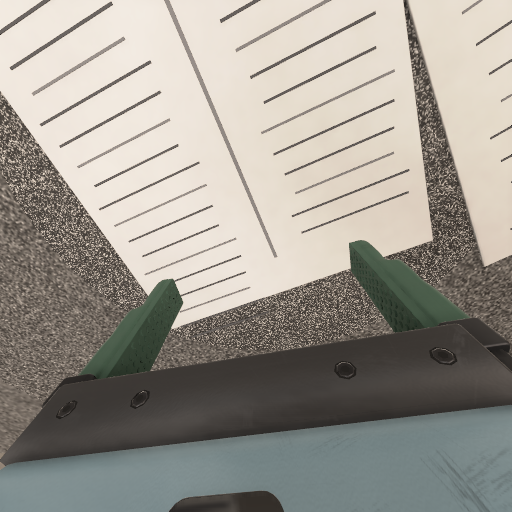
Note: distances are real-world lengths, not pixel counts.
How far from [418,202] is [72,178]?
38.0 centimetres

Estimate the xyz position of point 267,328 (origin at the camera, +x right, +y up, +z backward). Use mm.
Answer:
(17, -105, -348)

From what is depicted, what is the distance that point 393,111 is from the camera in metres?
0.230

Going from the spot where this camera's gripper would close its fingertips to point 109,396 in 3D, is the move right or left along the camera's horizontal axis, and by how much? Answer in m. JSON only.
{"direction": "left", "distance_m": 0.041}

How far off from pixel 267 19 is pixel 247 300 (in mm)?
288

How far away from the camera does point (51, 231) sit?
0.290 m

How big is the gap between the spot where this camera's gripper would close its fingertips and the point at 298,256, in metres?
0.152

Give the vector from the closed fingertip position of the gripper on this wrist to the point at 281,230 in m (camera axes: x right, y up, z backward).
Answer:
(0.027, 0.042, -0.130)

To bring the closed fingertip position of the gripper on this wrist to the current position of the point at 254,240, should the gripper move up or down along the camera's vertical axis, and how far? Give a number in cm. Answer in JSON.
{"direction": "up", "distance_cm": 3.0}

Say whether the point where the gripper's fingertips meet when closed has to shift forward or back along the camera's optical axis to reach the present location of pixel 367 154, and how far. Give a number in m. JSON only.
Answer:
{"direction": "forward", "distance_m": 0.094}

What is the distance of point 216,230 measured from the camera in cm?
28.3

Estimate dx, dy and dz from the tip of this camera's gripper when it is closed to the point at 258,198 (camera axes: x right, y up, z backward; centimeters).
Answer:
(0.0, 7.6, -11.5)

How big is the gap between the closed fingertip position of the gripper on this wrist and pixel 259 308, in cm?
19.1

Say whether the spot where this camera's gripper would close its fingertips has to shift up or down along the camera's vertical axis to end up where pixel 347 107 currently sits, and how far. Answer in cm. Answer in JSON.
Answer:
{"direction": "up", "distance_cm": 15.4}

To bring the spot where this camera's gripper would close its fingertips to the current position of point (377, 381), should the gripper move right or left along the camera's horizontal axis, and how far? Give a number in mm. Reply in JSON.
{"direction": "right", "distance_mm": 22}

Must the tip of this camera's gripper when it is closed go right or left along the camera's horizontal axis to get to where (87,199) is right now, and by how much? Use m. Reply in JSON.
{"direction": "left", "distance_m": 0.192}

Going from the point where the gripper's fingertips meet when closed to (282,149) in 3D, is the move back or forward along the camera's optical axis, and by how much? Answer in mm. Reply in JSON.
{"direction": "forward", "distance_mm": 93}

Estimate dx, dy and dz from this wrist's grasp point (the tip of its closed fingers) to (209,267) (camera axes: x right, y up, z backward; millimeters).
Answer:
(-62, -3, -151)

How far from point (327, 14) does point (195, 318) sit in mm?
353

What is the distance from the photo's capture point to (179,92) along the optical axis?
22.6 cm
